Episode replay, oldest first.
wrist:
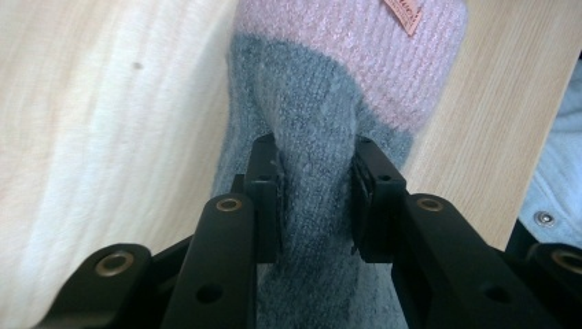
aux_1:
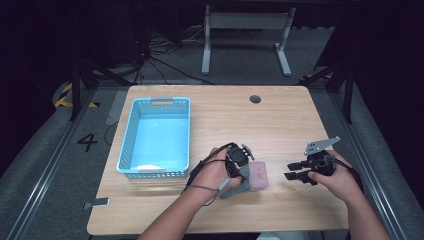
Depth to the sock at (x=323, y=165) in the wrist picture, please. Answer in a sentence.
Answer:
The sock at (x=323, y=165) in the wrist picture is at a depth of 8.7 cm.
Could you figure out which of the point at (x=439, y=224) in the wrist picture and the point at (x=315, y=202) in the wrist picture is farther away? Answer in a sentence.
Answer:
Between the point at (x=439, y=224) in the wrist picture and the point at (x=315, y=202) in the wrist picture, the object deeper in the scene is the point at (x=315, y=202) in the wrist picture.
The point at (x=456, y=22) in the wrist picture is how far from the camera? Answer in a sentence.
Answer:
Measured from the camera, the point at (x=456, y=22) in the wrist picture is 9.3 cm away.
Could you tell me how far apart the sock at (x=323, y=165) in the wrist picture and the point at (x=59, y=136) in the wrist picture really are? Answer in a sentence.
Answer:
Measured in 3D, the distance from the sock at (x=323, y=165) in the wrist picture to the point at (x=59, y=136) in the wrist picture is 14.2 cm.
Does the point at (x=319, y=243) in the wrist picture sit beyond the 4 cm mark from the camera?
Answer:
yes
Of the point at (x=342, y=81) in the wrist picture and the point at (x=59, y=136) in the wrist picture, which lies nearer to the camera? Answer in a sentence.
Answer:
In the comparison between the point at (x=342, y=81) in the wrist picture and the point at (x=59, y=136) in the wrist picture, the closer to the camera is the point at (x=342, y=81) in the wrist picture.
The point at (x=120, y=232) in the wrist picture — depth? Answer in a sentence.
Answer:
The point at (x=120, y=232) in the wrist picture sits 15.0 cm from the camera.
